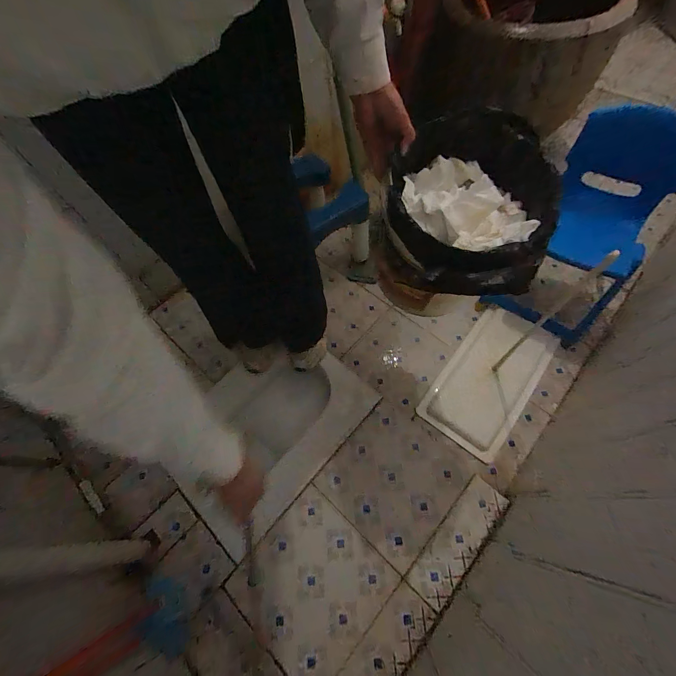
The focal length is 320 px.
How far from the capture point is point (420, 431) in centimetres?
90.3

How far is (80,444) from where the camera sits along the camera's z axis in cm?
84.2

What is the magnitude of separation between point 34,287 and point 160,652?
31.79 inches

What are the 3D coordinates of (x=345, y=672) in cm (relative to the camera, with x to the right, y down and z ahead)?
(1.5, 69.4, 66.2)

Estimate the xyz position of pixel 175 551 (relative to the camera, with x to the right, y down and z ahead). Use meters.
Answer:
(-0.386, 0.508, 0.758)

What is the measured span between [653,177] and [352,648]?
1424 millimetres

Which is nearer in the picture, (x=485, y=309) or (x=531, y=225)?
(x=531, y=225)

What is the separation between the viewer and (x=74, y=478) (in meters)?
0.792

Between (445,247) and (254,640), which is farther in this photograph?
(254,640)

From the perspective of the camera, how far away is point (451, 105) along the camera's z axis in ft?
3.794

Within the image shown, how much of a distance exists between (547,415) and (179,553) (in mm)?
1052

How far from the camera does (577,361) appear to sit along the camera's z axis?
1.044 metres

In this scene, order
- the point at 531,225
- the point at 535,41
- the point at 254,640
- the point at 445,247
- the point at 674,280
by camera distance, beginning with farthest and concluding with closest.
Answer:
1. the point at 535,41
2. the point at 674,280
3. the point at 254,640
4. the point at 531,225
5. the point at 445,247

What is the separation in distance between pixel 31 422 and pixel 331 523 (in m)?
0.767

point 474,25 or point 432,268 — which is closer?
point 432,268

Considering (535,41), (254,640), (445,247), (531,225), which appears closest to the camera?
(445,247)

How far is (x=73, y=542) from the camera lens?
2.326 feet

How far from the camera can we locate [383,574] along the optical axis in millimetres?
733

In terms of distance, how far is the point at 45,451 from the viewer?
0.769 m

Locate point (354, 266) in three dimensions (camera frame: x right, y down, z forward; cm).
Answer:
(6.4, -27.2, 121.2)

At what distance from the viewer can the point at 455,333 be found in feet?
3.537

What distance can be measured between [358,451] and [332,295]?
55.9 cm

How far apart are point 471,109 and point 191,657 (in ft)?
5.622
